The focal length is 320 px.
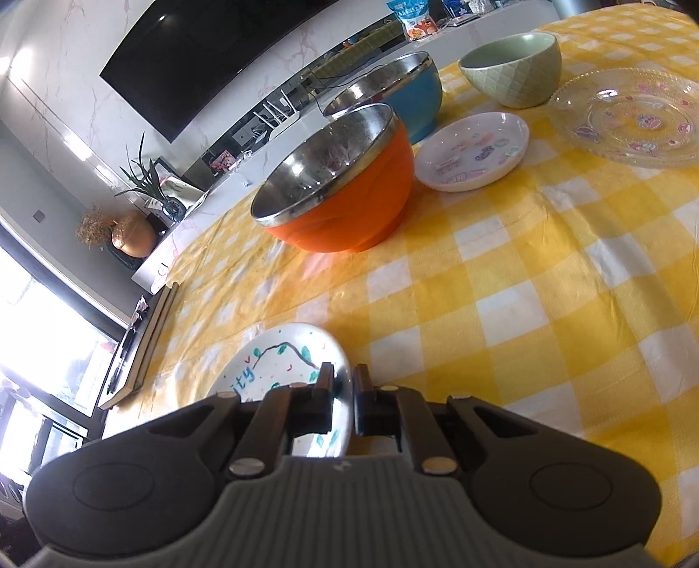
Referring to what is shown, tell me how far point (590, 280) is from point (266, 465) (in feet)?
0.483

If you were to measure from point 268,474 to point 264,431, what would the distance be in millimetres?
16

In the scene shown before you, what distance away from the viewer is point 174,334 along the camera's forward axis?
40.0 cm

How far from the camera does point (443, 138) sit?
25.4 cm

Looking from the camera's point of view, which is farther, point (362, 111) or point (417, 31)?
point (417, 31)

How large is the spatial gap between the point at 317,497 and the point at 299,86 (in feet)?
6.013

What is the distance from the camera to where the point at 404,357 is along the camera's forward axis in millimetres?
164

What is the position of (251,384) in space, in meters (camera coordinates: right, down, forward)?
(-0.065, 0.063, 0.218)

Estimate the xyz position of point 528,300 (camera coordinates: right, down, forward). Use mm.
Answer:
(87, 3, 137)

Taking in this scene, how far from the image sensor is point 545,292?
0.133m

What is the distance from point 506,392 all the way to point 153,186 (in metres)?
2.176

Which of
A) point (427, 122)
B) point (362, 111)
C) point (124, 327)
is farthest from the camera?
point (124, 327)

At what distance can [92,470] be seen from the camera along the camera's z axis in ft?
0.142

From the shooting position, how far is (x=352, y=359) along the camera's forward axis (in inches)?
7.28

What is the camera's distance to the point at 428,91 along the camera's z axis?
0.827 ft

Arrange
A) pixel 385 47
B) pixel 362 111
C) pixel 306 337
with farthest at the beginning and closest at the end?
1. pixel 385 47
2. pixel 362 111
3. pixel 306 337

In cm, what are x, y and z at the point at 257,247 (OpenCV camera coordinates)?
(-10.4, -5.6, 38.2)

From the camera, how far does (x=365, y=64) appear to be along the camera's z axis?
1.385 m

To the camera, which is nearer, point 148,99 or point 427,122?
point 427,122

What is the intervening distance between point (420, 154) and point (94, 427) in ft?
8.195

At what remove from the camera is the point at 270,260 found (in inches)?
13.17

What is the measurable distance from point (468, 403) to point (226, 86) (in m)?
1.910

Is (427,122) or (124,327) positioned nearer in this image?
(427,122)
